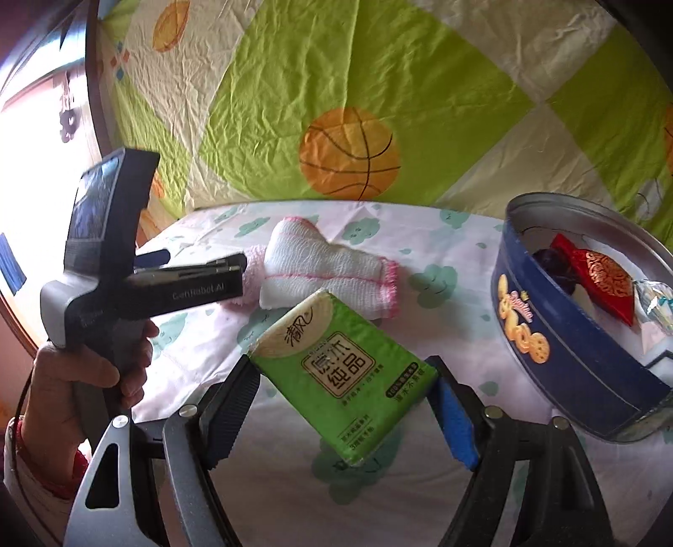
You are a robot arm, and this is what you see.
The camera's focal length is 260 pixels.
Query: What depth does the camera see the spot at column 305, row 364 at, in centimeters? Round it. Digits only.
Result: 10
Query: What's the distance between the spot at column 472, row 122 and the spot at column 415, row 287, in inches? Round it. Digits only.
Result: 8
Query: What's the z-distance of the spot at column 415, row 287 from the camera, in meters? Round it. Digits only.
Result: 0.22
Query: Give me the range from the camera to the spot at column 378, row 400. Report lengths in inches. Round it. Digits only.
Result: 3
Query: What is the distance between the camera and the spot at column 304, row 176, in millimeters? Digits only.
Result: 363
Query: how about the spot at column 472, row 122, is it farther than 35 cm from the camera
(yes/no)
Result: No.
